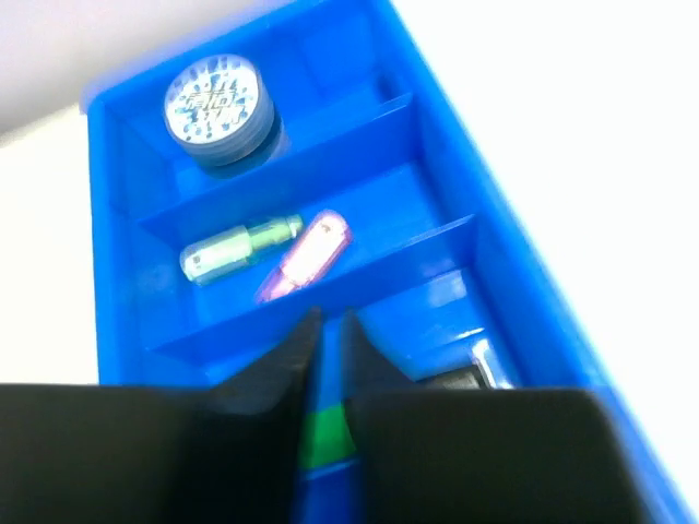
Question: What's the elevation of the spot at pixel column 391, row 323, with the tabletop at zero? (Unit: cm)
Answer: It's 0.0 cm up.

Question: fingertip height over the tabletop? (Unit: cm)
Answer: I'd estimate 11.2 cm.

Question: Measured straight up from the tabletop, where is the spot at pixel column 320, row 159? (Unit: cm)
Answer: Its height is 4.5 cm.

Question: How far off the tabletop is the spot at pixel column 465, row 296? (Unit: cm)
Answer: It's 0.0 cm up.

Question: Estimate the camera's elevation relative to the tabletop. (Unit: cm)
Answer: It's 25.1 cm up.

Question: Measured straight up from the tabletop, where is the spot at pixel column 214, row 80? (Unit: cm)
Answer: It's 7.2 cm up.

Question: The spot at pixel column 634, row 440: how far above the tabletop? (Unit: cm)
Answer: Its height is 8.6 cm.

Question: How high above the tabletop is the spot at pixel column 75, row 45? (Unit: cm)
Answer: It's 4.0 cm up.

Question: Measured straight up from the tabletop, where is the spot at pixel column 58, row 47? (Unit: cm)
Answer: It's 4.3 cm up.

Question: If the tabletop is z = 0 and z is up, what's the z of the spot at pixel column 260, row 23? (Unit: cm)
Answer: It's 8.1 cm up.

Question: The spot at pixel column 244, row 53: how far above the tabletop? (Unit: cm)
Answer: It's 7.1 cm up.

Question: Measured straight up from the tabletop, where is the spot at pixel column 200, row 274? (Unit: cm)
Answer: It's 1.7 cm up.

